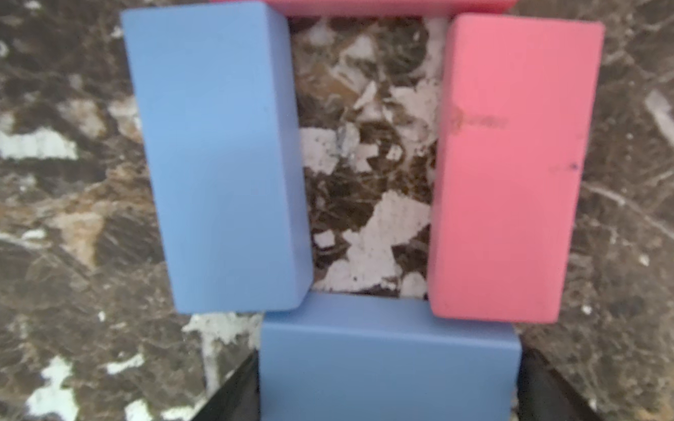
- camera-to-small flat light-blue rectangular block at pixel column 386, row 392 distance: 8.3 cm
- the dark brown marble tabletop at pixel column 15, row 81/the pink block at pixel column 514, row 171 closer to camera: The pink block
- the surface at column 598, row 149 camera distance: 7.4 cm
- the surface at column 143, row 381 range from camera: 11.4 cm
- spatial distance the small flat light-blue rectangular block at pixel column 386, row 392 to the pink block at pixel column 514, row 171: 5.5 cm
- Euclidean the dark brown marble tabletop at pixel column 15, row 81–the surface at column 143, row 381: 8.1 cm
